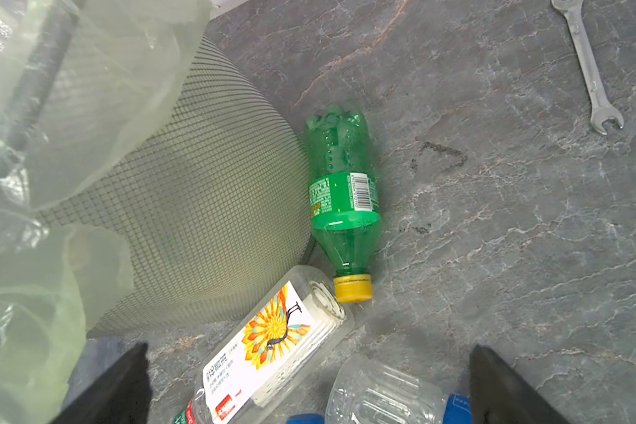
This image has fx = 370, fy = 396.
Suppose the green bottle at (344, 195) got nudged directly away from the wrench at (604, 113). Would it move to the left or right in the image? left
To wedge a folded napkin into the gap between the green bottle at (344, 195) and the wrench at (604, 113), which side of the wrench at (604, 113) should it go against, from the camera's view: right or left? left
